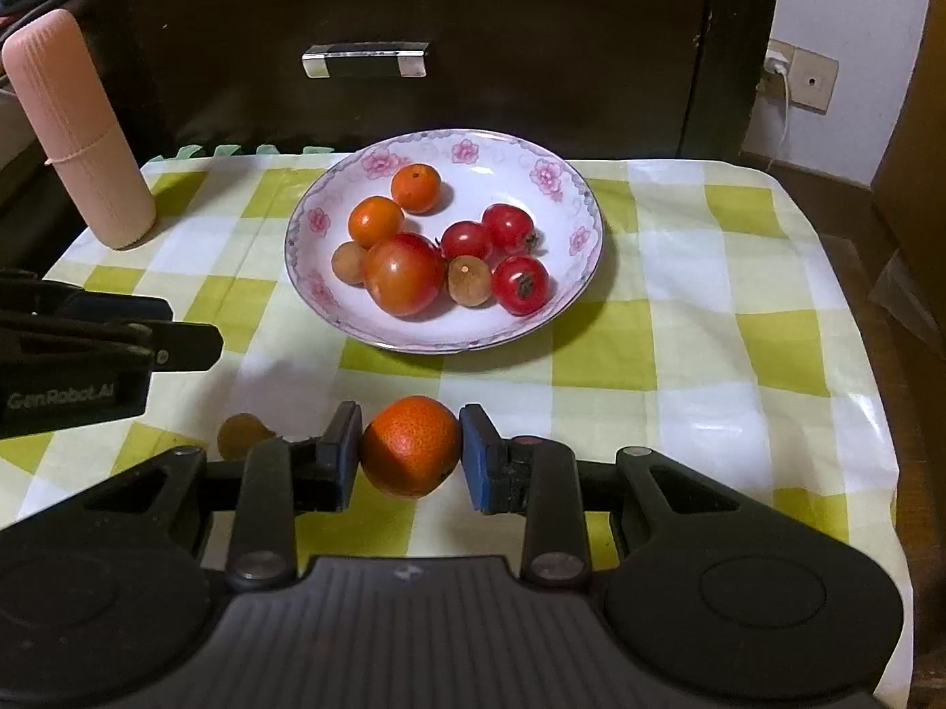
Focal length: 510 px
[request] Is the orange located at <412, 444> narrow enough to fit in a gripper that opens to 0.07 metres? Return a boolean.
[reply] true
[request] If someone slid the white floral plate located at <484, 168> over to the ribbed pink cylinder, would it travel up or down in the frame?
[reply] up
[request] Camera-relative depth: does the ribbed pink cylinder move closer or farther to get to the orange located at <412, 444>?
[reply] closer
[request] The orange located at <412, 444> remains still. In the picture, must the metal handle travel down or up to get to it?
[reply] down
